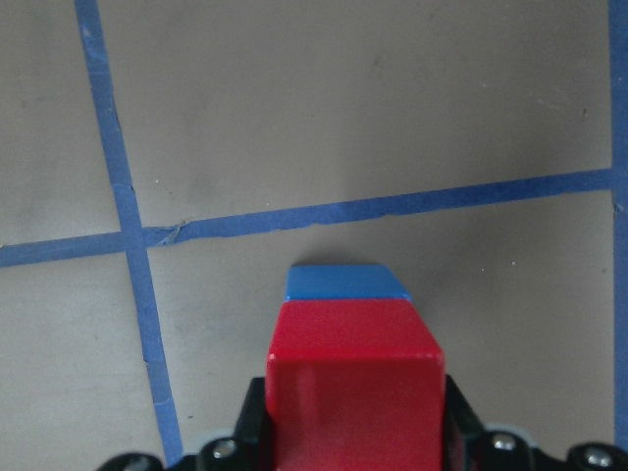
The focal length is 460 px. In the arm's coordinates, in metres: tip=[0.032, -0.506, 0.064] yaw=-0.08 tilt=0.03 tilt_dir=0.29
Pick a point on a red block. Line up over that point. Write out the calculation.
Red block: pixel (356, 367)
Going straight down, the gripper lands at: (349, 399)
Offset right in the image ≈ 0.000 m
Offset up in the image ≈ 0.022 m
Image right, in the arm's axes = (cos(yaw), sin(yaw)) = (cos(-0.08), sin(-0.08)) = (0.997, -0.080)
Image up, in the arm's axes = (-sin(yaw), cos(yaw)) = (0.080, 0.997)
Move = offset right * image right + offset up * image up = 0.000 * (0.997, -0.080) + 0.022 * (0.080, 0.997) = (0.002, 0.022) m
Goal = tip + move = (0.032, -0.506) + (0.002, 0.022) = (0.034, -0.484) m
Length of the move = sqrt(0.002^2 + 0.022^2) = 0.022 m
Lined up before the move (within 0.02 m)? 0.022 >= 0.02, so no
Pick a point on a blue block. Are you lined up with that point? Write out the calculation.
Blue block: pixel (310, 282)
Going straight down, the gripper lands at: (349, 399)
Offset right in the image ≈ -0.012 m
Offset up in the image ≈ 0.034 m
Image right, in the arm's axes = (cos(yaw), sin(yaw)) = (cos(-0.08), sin(-0.08)) = (0.997, -0.080)
Image up, in the arm's axes = (-sin(yaw), cos(yaw)) = (0.080, 0.997)
Move = offset right * image right + offset up * image up = -0.012 * (0.997, -0.080) + 0.034 * (0.080, 0.997) = (-0.009, 0.035) m
Goal = tip + move = (0.032, -0.506) + (-0.009, 0.035) = (0.023, -0.471) m
Length of the move = sqrt((-0.009)^2 + 0.035^2) = 0.036 m
Lined up (within 0.02 m)? 0.036 >= 0.02, so no
